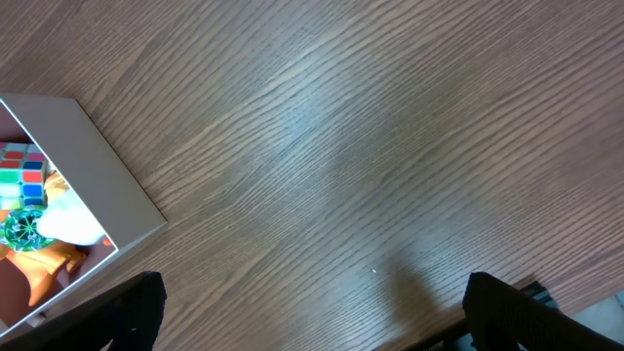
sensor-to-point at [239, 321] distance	416 mm.
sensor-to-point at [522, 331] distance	69 mm.
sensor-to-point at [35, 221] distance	346 mm.
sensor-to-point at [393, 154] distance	360 mm.
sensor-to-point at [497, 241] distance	363 mm.
